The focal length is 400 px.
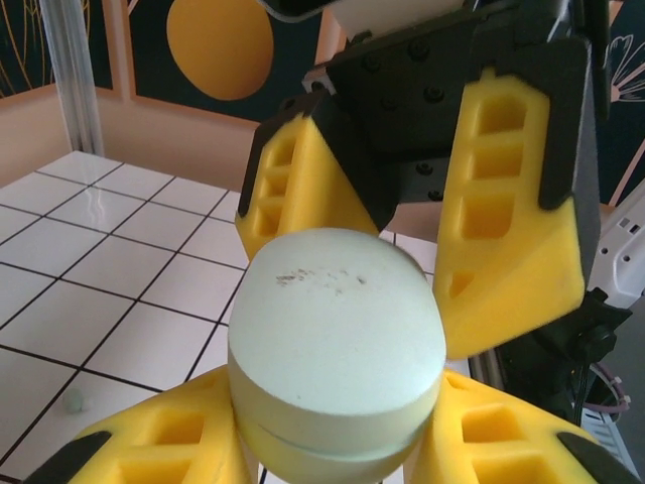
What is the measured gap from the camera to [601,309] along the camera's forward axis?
0.366 m

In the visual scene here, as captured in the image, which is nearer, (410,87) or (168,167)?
(410,87)

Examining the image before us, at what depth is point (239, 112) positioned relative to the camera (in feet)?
2.266

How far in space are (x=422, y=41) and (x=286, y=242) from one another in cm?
7.5

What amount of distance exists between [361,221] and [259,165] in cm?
4.3

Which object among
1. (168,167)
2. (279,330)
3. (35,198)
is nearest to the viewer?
(279,330)

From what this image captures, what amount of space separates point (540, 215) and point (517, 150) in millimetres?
17

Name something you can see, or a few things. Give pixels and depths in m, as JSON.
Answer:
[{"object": "closed mint charging case", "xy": [338, 333], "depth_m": 0.067}, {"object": "desk", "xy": [91, 303], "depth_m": 0.449}]

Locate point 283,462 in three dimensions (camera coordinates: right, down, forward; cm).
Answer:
(-0.6, 3.6, 6.6)

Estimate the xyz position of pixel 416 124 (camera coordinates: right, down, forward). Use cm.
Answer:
(3.4, -4.2, 14.1)

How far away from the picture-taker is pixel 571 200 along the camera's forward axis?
2.95 inches

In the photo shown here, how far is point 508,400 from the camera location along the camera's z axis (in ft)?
0.234

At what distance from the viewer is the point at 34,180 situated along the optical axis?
0.620 metres

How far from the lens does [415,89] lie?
130 mm

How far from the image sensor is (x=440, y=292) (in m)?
0.086

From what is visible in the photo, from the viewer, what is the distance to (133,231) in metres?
0.566

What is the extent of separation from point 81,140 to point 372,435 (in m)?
0.850

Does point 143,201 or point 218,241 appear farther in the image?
point 143,201
